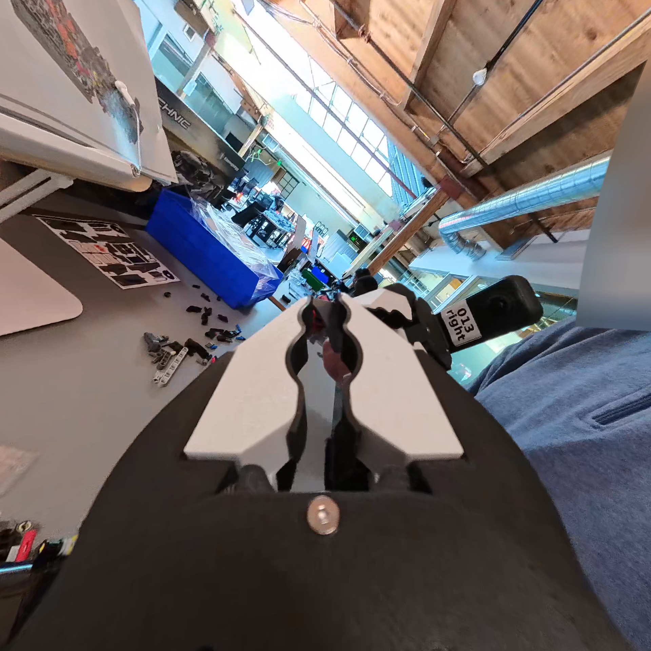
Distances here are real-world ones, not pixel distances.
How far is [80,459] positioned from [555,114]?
337.2 centimetres

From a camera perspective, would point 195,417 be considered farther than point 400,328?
No

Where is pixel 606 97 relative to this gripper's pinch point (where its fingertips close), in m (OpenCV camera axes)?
(2.154, -1.733, 1.940)

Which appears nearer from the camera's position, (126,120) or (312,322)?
(312,322)

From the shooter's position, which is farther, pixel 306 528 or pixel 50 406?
pixel 50 406

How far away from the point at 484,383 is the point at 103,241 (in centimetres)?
64.9

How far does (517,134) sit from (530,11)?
874 millimetres

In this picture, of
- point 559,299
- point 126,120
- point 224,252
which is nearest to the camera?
point 126,120

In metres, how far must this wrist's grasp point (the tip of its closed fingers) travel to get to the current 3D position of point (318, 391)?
0.507

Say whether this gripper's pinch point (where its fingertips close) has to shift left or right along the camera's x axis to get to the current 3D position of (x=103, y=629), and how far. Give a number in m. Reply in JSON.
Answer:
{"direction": "left", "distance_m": 0.031}

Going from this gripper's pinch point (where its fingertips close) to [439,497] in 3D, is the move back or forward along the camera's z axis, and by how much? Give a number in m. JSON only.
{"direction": "back", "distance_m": 0.097}

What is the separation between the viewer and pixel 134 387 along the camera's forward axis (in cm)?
30.4

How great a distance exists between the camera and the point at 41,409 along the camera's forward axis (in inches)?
8.98

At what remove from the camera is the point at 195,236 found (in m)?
0.593

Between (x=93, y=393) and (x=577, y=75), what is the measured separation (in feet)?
10.895

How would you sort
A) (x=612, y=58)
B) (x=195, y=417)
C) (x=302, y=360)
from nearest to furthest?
1. (x=195, y=417)
2. (x=302, y=360)
3. (x=612, y=58)

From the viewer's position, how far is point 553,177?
7.088 feet

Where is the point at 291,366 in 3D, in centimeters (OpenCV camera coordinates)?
(-1.1, 1.4, 9.1)

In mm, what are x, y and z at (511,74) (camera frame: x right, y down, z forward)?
(1727, -2328, 2536)

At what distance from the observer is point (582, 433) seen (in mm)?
220

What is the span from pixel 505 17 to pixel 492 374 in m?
3.353

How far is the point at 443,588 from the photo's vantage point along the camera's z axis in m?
0.041

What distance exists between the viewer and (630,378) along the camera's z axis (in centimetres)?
22.5

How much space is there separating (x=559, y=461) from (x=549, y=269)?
12.405ft

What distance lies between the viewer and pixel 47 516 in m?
0.185

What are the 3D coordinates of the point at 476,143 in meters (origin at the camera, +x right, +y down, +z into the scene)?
(1.965, -2.357, 3.545)

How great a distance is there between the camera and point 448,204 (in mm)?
4917
